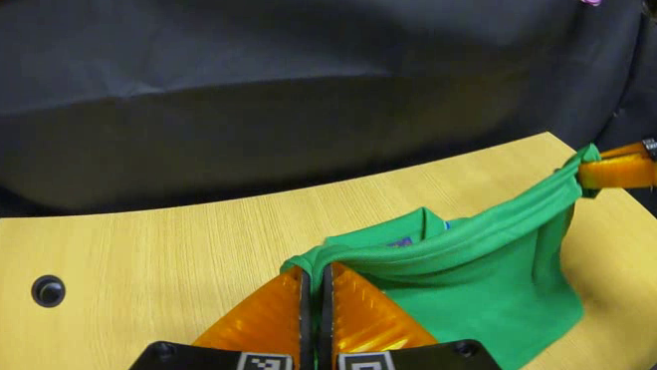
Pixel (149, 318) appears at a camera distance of 26.4 centimeters.
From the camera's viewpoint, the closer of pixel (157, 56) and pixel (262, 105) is pixel (157, 56).
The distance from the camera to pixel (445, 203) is 43.1 centimeters.
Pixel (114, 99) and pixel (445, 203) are 43.9 centimeters apart.
